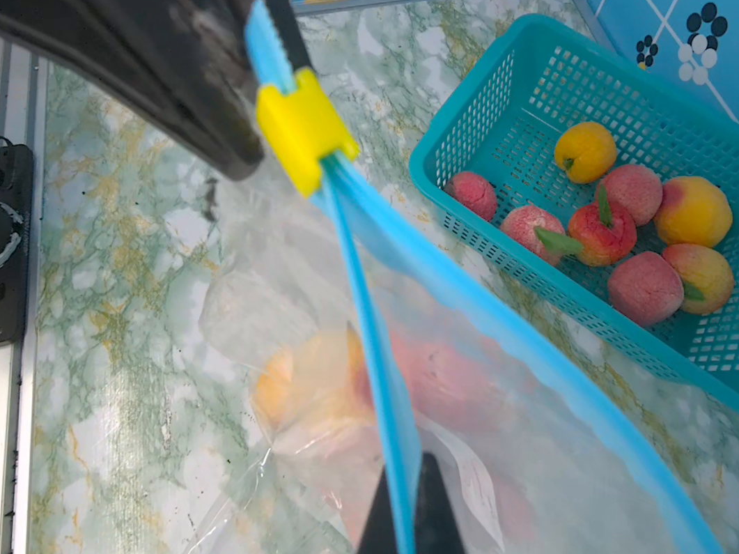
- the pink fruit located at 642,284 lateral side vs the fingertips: right
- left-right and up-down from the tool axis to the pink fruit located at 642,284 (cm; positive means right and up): [24, -17]
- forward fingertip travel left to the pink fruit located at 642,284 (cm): 31
